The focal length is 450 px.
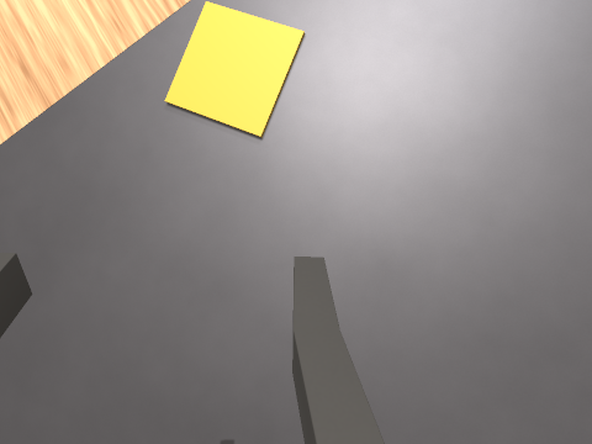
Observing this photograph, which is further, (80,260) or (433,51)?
(80,260)

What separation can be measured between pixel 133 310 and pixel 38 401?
0.089 metres

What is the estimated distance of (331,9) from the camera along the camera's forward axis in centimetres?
28.1

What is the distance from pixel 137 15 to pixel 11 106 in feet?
0.364

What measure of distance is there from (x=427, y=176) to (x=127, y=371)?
0.219 metres

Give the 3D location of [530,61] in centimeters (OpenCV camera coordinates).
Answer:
(13.2, -9.0, 25.5)

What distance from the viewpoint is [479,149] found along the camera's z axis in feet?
0.839

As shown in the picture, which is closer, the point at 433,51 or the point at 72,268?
the point at 433,51

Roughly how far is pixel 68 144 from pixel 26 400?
0.561ft

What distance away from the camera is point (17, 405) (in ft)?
0.983

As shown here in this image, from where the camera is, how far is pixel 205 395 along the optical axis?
27.5cm

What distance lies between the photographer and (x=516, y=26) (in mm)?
258

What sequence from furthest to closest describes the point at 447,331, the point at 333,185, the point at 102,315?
the point at 102,315, the point at 333,185, the point at 447,331

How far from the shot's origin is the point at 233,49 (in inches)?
11.33

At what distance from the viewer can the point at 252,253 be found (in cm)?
27.7

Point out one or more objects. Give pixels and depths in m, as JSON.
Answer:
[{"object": "tile", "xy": [234, 68], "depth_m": 0.286}]

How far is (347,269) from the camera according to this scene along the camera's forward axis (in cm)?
26.5

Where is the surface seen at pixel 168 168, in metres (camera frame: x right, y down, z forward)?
(-0.082, -0.035, 0.293)
